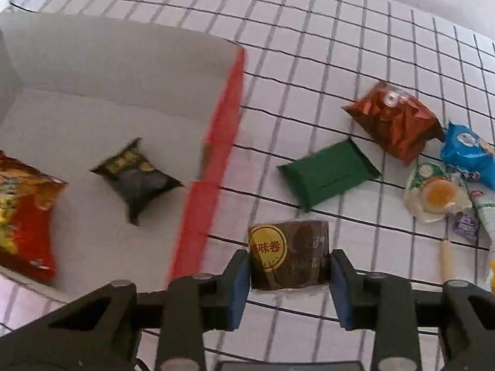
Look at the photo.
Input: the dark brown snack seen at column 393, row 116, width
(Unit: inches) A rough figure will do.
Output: I'd estimate 3 inches.
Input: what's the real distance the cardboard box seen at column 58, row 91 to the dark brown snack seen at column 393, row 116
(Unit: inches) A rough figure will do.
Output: Close to 14 inches.
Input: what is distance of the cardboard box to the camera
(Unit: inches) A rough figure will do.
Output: It's about 14 inches away.
